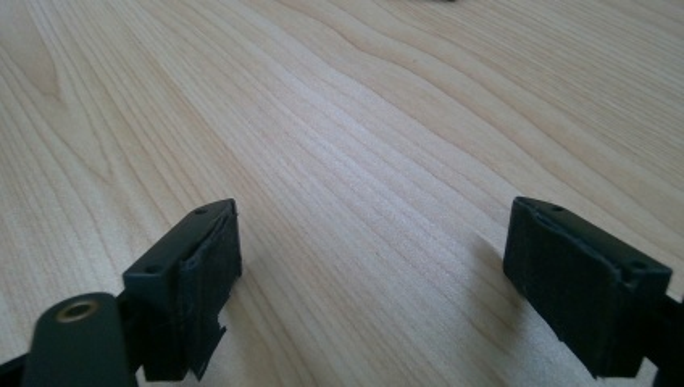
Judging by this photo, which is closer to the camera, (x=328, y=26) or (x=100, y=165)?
(x=100, y=165)

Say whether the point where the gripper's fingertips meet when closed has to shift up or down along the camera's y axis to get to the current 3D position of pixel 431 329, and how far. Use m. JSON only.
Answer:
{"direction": "down", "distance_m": 0.031}

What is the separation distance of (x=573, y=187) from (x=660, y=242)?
0.028 m

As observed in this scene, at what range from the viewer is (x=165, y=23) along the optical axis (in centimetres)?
15.8

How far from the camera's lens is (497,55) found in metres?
0.148

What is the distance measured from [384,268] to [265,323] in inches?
1.45

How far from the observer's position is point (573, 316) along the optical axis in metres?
0.067

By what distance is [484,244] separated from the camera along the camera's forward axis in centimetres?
10.7

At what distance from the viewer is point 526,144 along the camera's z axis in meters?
0.125

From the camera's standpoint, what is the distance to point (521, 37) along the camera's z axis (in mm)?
154

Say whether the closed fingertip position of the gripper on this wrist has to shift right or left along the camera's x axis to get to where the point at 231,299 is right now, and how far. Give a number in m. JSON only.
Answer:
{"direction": "left", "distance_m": 0.040}

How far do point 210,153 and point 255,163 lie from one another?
0.017m

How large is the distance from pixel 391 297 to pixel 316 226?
0.101 feet

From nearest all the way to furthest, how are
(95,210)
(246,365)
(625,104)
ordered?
(246,365)
(95,210)
(625,104)

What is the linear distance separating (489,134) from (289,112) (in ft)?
0.243

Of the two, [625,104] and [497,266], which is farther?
[625,104]

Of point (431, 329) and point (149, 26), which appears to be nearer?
point (431, 329)

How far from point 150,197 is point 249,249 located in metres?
0.039

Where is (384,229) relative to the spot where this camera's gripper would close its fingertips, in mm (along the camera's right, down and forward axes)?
(5, 5, -3)

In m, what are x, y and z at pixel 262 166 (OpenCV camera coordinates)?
(-0.027, -0.009, 0.120)

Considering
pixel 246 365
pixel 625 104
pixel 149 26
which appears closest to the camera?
pixel 246 365

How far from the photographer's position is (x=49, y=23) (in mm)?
158

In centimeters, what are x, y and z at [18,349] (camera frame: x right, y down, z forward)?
(-8.1, 3.9, 8.8)

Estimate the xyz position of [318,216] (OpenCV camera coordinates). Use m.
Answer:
(-0.007, 0.008, 0.111)

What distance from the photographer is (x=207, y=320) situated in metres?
0.071

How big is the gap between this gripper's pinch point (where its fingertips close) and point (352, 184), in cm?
1.2

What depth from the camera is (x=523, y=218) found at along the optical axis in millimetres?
81
